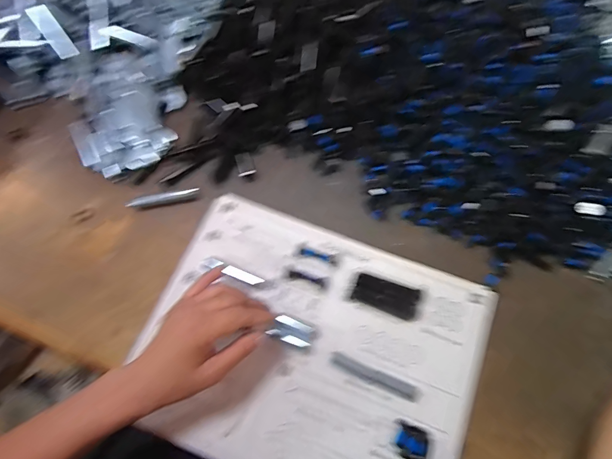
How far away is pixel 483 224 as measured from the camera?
0.426 meters

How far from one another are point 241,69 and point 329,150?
0.557 ft

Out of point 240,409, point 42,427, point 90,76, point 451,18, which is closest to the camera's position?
point 42,427

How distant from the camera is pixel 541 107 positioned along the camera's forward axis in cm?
39.6

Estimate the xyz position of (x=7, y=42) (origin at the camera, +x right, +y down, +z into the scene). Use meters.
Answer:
(-0.488, -0.310, 0.619)

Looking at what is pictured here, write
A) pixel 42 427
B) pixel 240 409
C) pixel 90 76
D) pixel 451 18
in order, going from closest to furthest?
pixel 42 427, pixel 240 409, pixel 451 18, pixel 90 76

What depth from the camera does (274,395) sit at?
0.386 metres

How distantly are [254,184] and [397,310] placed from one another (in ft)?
0.870

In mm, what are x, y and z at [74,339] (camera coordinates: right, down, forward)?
(-277, 133, 445)

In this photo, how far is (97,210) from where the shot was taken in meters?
0.526

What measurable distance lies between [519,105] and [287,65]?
317 mm

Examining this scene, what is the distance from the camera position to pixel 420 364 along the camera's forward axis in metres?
0.385

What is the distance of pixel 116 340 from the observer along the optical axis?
449 millimetres

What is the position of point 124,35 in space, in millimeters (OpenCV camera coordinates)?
(-310, -336, 627)

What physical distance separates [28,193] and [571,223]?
0.759 meters

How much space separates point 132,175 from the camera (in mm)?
535

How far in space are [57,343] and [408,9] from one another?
610 mm

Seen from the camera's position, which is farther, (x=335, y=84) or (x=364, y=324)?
(x=335, y=84)

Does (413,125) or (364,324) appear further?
(413,125)

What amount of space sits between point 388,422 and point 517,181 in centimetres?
32.5

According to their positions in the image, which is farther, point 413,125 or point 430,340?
point 413,125

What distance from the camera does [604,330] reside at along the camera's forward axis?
0.374m

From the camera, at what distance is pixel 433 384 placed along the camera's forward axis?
14.75 inches
